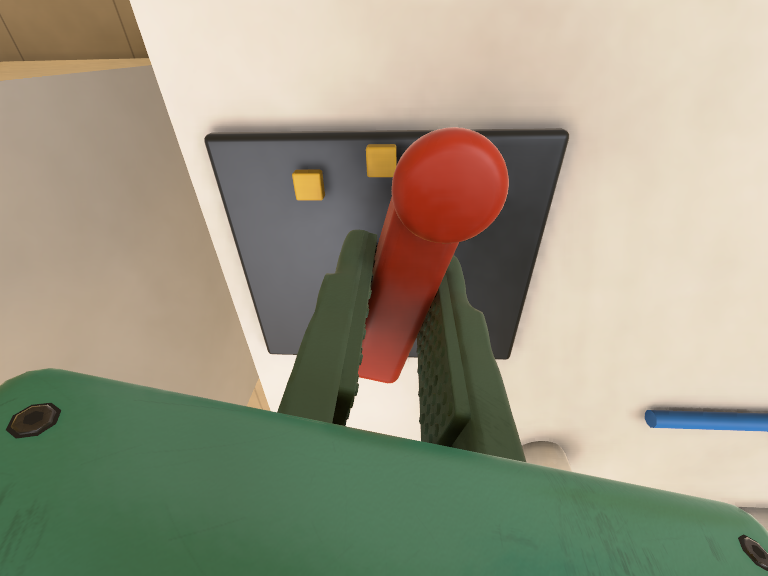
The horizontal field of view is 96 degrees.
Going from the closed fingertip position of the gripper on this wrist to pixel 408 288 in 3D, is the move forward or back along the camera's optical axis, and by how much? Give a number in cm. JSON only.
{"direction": "back", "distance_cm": 4.3}

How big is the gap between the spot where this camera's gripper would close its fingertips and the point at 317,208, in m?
0.04

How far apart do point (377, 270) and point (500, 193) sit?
4.1 centimetres

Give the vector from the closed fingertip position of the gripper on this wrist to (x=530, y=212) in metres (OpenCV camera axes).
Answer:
(0.060, -0.017, 0.011)

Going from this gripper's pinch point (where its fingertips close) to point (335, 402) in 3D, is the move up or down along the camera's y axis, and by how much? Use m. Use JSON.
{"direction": "down", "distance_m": 0.038}

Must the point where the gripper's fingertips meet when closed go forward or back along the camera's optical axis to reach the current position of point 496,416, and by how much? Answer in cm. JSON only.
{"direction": "back", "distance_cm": 7.3}

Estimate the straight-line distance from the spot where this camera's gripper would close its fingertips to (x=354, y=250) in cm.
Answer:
3.8

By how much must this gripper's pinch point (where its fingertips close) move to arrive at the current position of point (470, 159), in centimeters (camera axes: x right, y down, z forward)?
(1.2, -0.9, -7.4)

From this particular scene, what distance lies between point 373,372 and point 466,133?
0.08 metres

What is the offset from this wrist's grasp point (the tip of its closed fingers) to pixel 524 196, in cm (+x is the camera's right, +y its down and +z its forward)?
(5.5, -2.3, 0.6)

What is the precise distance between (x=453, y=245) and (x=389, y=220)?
19mm

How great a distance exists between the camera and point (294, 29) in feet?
0.42

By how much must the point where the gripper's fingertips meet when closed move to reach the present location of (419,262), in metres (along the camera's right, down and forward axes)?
(0.004, 0.010, -0.048)

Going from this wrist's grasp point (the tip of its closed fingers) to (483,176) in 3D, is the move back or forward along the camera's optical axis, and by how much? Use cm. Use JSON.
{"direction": "back", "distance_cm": 7.2}

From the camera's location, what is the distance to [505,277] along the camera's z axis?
0.18 m

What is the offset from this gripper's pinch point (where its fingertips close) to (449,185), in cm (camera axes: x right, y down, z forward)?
(0.8, -0.5, -7.0)

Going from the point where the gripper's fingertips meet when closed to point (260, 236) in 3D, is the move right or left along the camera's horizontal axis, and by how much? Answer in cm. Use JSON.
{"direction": "left", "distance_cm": 6.6}

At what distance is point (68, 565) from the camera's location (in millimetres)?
30

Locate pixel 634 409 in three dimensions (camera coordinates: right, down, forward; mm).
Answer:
(175, 85, 243)

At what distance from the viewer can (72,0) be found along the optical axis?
0.83 metres
